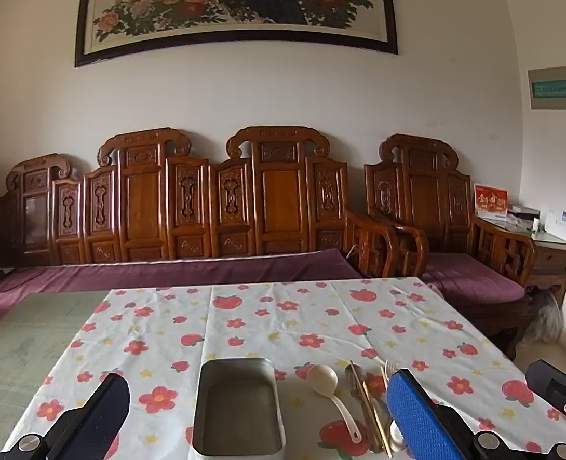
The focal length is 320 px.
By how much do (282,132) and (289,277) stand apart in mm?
751

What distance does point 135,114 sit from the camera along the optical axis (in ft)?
4.914

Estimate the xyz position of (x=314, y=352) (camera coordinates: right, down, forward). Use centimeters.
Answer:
(6.7, 24.6, 61.4)

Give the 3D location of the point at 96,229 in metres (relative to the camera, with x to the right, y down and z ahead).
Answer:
(-0.980, -0.034, 1.488)

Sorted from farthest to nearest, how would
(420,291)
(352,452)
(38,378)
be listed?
(420,291)
(38,378)
(352,452)

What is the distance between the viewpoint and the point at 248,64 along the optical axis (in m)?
1.516

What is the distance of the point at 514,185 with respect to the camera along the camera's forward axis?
1.787 m

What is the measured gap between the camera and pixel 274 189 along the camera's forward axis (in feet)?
5.209

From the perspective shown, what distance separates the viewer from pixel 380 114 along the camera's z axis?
1.637 m

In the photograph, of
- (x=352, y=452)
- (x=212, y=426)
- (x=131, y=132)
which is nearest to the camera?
(x=352, y=452)

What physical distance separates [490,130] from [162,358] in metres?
2.183

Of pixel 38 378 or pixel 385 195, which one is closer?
pixel 38 378

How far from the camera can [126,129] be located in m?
1.506

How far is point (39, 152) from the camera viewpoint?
1450mm

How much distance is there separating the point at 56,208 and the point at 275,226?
1.233 m

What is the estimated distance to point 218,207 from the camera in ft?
5.117

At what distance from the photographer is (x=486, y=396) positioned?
44.9 centimetres

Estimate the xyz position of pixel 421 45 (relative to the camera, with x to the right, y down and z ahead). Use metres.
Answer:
(0.841, -1.147, 1.569)

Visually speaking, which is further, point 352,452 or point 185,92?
point 185,92

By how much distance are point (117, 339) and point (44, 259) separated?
127.0 cm

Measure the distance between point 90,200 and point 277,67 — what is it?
1209 mm

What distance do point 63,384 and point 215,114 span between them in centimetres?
141.7

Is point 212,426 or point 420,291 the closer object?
point 212,426
